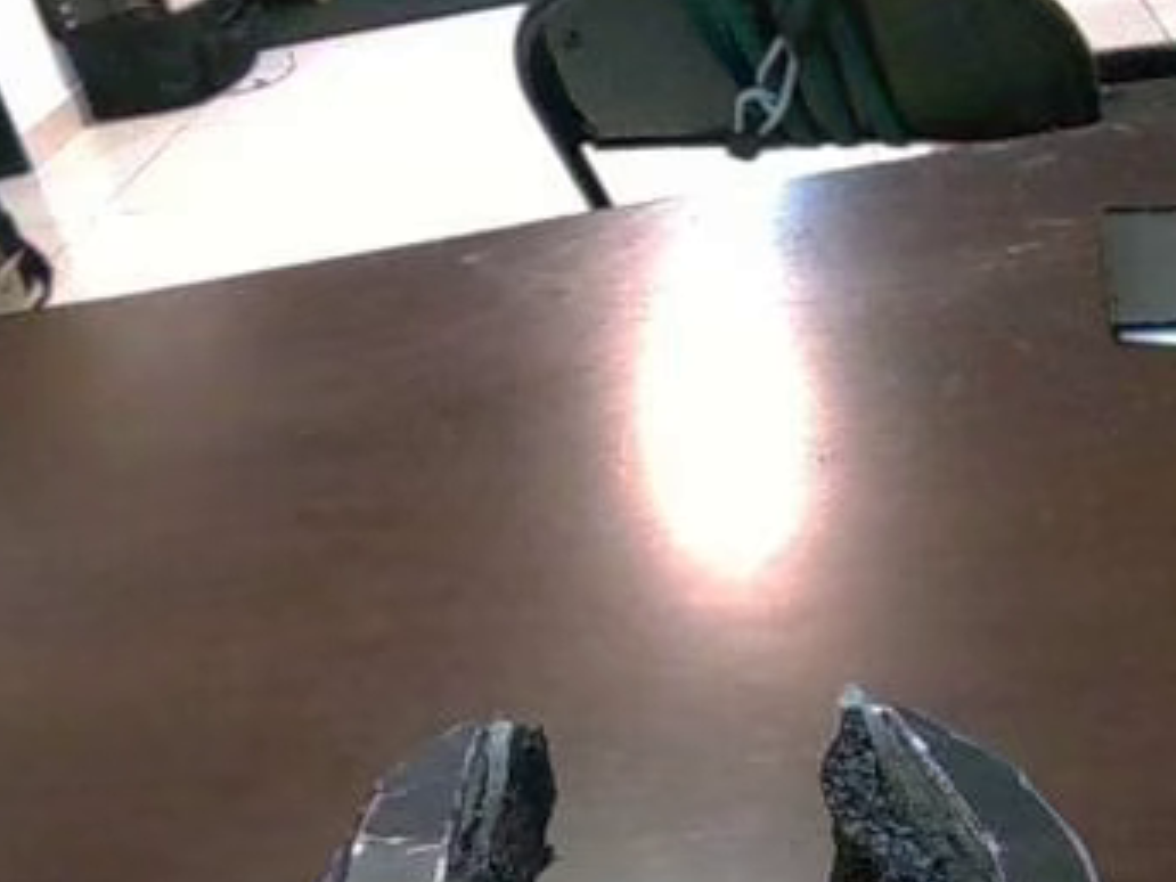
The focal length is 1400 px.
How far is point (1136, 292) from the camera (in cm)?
47.3
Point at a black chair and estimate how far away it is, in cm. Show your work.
Position in the image: (811, 35)
Edges: (520, 89), (1057, 4)
Apparent span = sqrt((1057 - 520)^2 + (89 - 4)^2) = 544 px
True span: about 35.3 cm
Depth = focal length * true span / apparent span = 1400 * 35.3 / 544 = 90.8 cm
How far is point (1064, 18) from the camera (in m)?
0.796
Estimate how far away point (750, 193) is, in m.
0.599
